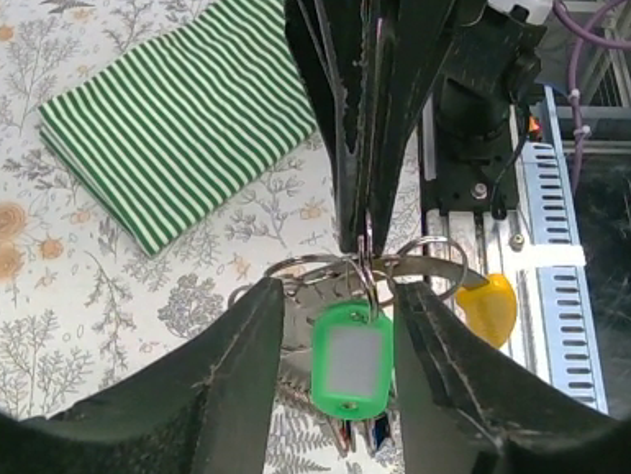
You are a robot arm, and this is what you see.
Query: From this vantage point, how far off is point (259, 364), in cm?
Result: It's 12.0 centimetres away.
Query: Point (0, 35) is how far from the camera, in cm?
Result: 67.9 centimetres.
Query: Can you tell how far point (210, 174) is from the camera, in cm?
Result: Estimated at 57.3 centimetres.
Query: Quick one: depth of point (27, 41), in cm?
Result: Looks like 67.3 centimetres.
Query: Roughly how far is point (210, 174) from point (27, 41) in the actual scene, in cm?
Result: Roughly 27.5 centimetres.
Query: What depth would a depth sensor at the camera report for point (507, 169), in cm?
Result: Point (507, 169) sits about 55.9 centimetres away.
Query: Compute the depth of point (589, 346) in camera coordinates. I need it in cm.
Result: 49.2 centimetres from the camera.
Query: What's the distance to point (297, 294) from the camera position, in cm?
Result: Maybe 16.9 centimetres.
